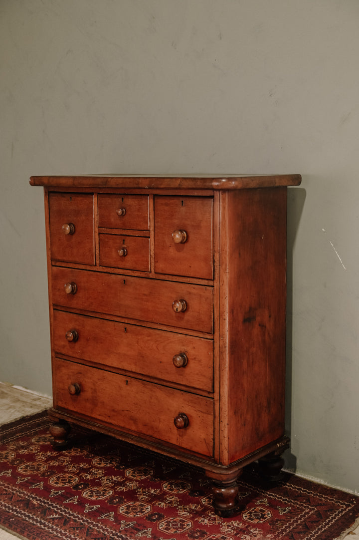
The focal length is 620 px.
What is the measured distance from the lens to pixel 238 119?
279 centimetres

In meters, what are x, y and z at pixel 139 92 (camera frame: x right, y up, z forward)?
(-0.20, 0.91, 3.16)

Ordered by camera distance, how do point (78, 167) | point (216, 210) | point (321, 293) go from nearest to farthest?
point (216, 210)
point (321, 293)
point (78, 167)

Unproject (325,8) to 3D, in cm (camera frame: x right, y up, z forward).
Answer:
(58, 104, 247)

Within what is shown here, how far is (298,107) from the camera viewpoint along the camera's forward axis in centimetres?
259

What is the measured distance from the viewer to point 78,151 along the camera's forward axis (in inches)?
138

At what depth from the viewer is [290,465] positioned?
2791 millimetres

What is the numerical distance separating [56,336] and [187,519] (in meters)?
1.06

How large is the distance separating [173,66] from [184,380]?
1529mm

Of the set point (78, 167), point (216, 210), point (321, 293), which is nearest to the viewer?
point (216, 210)

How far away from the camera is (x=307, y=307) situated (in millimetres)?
2678

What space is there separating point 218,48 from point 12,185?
67.3 inches

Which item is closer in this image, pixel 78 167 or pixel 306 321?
pixel 306 321

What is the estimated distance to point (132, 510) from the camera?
8.05 feet

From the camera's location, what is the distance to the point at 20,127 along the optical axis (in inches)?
149

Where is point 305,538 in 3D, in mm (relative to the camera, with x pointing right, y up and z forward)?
(459, -974, 2254)

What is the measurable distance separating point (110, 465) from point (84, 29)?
227cm

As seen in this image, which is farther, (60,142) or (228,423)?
(60,142)

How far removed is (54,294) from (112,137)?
94 cm

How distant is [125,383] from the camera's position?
265 cm

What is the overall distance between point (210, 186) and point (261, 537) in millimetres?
1285

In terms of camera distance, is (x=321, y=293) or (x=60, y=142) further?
(x=60, y=142)

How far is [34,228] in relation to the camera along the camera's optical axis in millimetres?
3822
